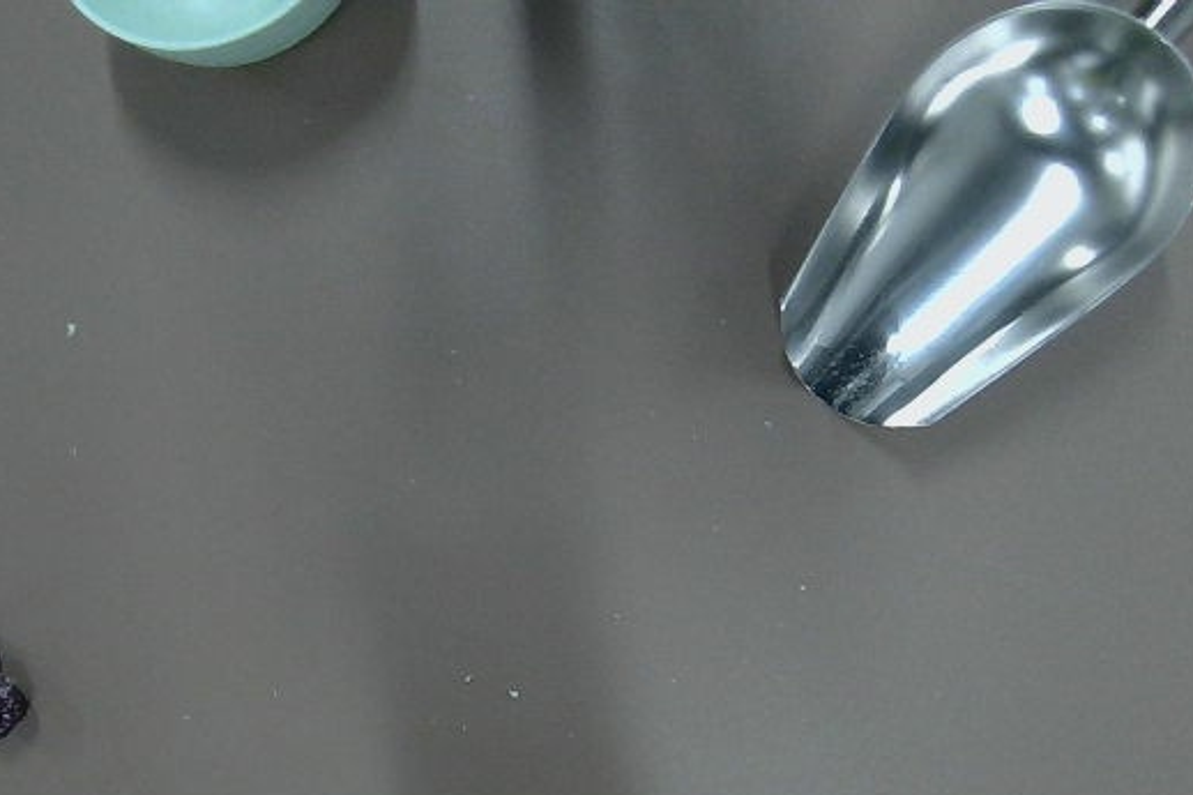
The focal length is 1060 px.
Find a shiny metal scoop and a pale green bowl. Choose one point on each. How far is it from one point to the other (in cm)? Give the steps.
Shiny metal scoop: pixel (1030, 173), depth ≈ 36.0 cm
Pale green bowl: pixel (236, 40), depth ≈ 39.0 cm
Offset across the image ≈ 28.2 cm
Depth offset = 39.0 - 36.0 = 3.0 cm
Straight-line distance = √(offset across the image² + depth offset²) = √(28.2² + 3.0²) = 28.4 cm
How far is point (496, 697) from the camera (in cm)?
42.5
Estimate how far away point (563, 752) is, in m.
0.419
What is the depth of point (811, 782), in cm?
40.1
